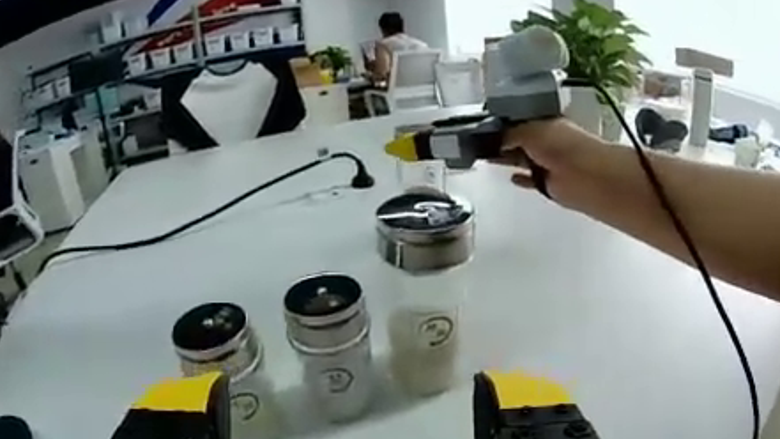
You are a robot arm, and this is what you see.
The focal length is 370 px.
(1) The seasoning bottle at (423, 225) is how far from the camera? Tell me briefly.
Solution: It's about 18.8 cm away.
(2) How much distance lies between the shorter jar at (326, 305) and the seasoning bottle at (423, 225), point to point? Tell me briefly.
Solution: Roughly 6.5 cm in a straight line.
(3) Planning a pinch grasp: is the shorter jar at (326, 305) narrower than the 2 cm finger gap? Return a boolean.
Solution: false
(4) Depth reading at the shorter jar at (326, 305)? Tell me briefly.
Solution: Maybe 18.8 cm.
